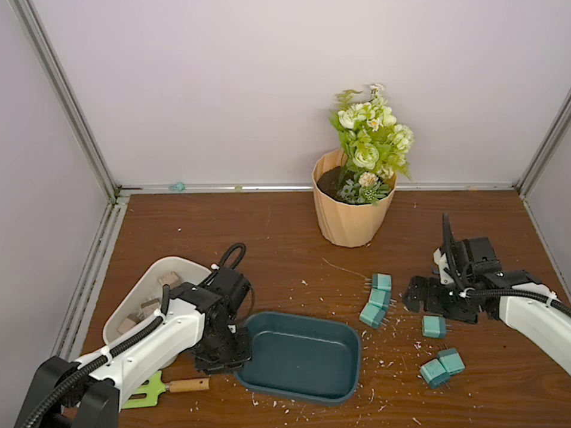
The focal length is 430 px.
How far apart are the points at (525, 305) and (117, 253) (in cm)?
92.7
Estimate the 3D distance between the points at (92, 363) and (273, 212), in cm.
77.0
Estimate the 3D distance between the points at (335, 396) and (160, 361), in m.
0.381
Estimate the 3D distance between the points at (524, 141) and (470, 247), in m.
0.582
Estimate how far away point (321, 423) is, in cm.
83.4
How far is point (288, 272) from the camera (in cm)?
105.8
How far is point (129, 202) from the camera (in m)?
1.235
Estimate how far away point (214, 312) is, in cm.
63.3
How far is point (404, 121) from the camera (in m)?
1.083
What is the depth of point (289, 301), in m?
1.010
